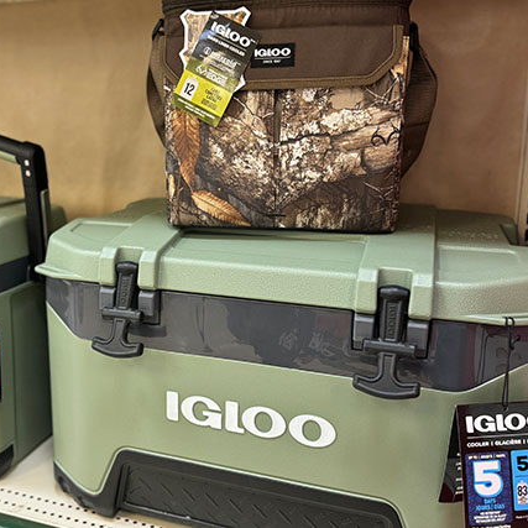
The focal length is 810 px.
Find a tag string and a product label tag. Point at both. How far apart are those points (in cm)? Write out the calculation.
Tag string: at (507, 365), depth ≈ 94.3 cm
Product label tag: at (215, 68), depth ≈ 109.4 cm
Offset in the image plane ≈ 50.6 cm
Depth offset = 109.4 − 94.3 = 15.1 cm
Distance = √(offset in the image plane² + depth offset²) = √(50.6² + 15.1²) = 52.8 cm
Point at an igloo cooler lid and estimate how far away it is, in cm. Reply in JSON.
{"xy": [317, 262], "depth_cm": 101.0}
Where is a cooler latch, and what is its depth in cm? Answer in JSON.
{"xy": [391, 348], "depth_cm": 94.6}
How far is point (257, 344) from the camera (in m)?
1.031
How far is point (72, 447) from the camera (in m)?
1.187
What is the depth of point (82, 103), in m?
1.660
